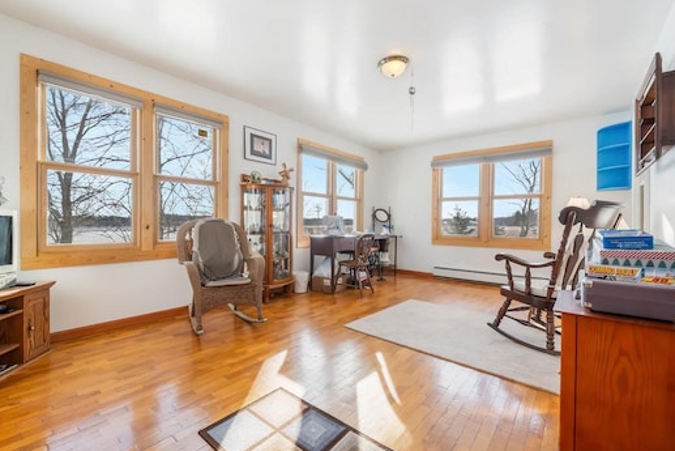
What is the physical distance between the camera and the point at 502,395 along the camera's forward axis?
6.25ft

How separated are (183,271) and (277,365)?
1.76 m

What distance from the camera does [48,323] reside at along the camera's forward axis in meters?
2.21

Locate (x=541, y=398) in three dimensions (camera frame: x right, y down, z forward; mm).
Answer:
(1200, 1017, 1888)

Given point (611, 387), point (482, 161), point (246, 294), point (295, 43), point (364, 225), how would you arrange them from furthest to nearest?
point (364, 225) → point (482, 161) → point (246, 294) → point (295, 43) → point (611, 387)

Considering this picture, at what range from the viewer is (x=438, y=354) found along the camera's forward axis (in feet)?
7.94

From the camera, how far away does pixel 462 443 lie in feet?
4.85

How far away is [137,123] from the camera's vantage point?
9.44 feet

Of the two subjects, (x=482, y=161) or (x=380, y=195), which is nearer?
(x=482, y=161)

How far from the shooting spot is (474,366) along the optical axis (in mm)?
2240

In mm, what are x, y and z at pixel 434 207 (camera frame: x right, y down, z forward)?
(1755, -355, 5618)

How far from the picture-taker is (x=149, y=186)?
2.94m

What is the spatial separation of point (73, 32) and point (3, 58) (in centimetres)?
53

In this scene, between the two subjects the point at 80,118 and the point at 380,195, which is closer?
the point at 80,118

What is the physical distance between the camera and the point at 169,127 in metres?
3.14

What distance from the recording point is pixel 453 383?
2.02 m

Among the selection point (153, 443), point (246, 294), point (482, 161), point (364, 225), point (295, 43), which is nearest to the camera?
point (153, 443)

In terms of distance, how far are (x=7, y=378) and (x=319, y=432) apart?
2.06 meters

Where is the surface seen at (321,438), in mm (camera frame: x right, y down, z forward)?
(-81, 1001, 1452)

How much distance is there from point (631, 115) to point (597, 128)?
44cm

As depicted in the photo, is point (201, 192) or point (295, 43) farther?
point (201, 192)

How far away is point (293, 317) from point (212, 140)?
2279 mm

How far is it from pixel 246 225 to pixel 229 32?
7.10ft
